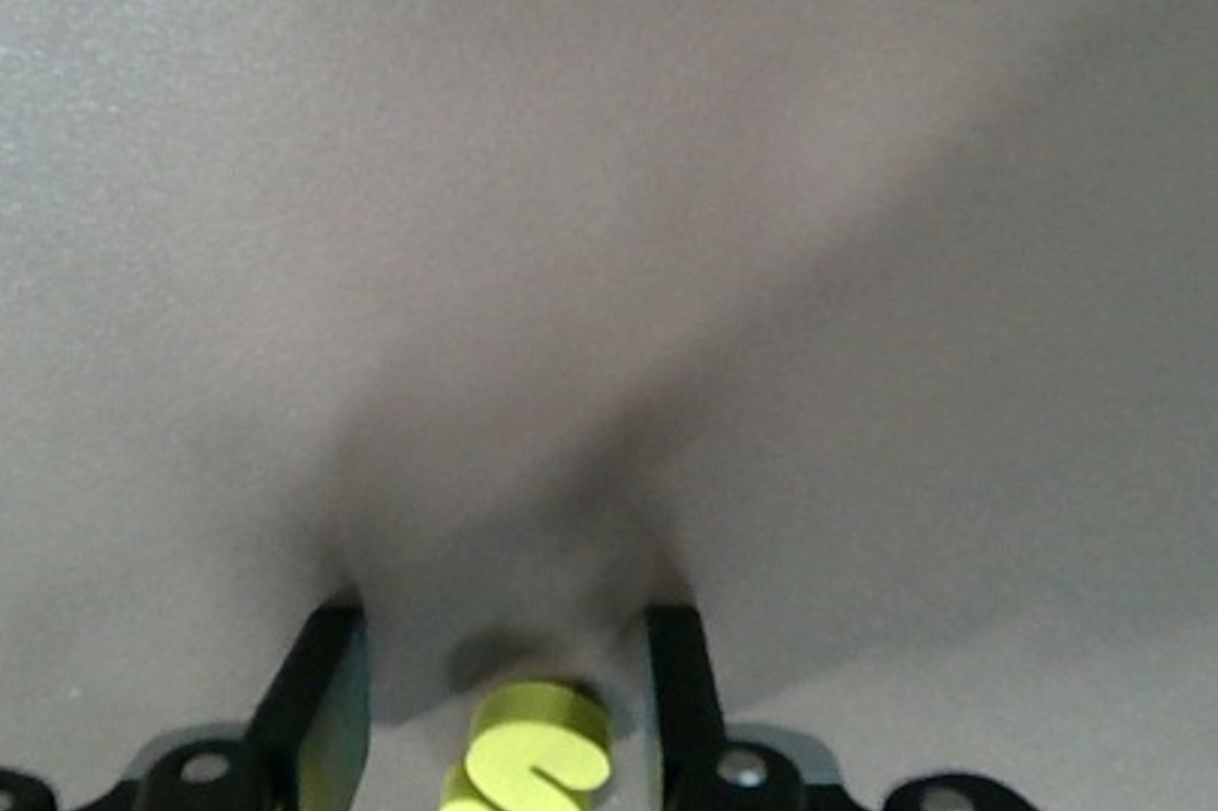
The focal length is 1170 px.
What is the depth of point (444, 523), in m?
0.152
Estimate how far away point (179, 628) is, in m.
0.158
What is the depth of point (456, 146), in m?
0.136
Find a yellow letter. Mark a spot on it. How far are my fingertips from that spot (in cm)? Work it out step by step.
Where the fingertips would meet: at (512, 676), depth ≈ 16.4 cm
Yellow letter: at (538, 752), depth ≈ 15.5 cm
Forward = object depth - fingertip depth = 15.5 - 16.4 = -0.9 cm
Right of the fingertips ≈ 0.4 cm
Down from the fingertips ≈ 0.7 cm
Total distance = sqrt(forward^2 + right^2 + down^2) = sqrt((-0.9)^2 + 0.4^2 + 0.7^2) = 1.2 cm
